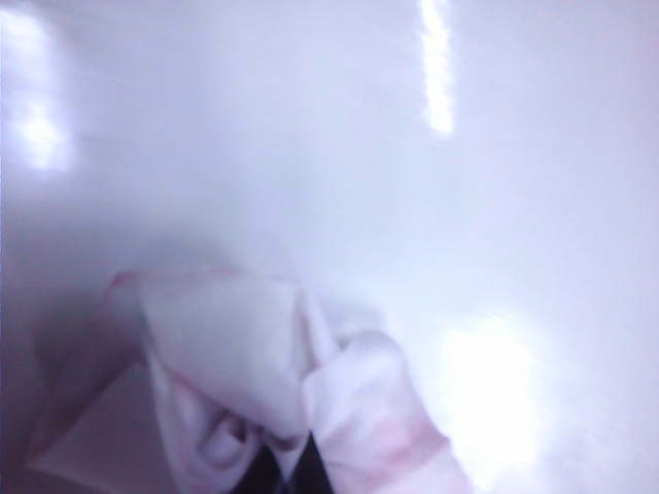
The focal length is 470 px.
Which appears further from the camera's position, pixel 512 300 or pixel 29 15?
pixel 512 300

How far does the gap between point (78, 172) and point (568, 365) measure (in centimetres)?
16.2

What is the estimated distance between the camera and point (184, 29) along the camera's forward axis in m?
0.100

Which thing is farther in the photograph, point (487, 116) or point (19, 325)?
point (487, 116)

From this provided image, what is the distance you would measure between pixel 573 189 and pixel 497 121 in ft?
0.133

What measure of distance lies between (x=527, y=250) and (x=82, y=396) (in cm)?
13.1

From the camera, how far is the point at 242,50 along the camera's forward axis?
0.347ft

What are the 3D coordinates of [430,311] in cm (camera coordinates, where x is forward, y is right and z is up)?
(13.7, 2.7, -1.8)

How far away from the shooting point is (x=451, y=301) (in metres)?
0.140

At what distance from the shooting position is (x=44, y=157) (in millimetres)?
92

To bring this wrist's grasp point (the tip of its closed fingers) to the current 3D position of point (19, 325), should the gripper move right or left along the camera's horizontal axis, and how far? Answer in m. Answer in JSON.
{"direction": "left", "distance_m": 0.055}

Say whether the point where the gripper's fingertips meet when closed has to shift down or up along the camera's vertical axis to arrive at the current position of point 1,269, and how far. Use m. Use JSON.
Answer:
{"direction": "up", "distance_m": 0.034}

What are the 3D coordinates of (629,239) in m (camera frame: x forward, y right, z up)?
(0.176, 0.109, 0.003)

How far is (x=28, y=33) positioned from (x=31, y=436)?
0.264 ft

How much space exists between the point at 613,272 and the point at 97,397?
17.1 centimetres

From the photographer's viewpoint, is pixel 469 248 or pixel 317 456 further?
pixel 469 248

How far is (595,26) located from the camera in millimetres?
157

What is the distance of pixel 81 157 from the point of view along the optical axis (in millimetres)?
94

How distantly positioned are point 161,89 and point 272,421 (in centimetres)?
7.4

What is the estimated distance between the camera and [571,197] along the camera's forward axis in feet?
0.523

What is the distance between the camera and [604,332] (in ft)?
0.572

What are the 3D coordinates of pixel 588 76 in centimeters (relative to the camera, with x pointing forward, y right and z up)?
(15.8, 8.4, 5.8)

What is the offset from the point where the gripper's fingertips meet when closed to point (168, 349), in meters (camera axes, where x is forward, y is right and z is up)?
(0.003, -0.026, 0.017)

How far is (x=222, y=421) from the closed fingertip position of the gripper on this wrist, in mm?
16

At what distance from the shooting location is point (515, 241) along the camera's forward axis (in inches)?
5.89
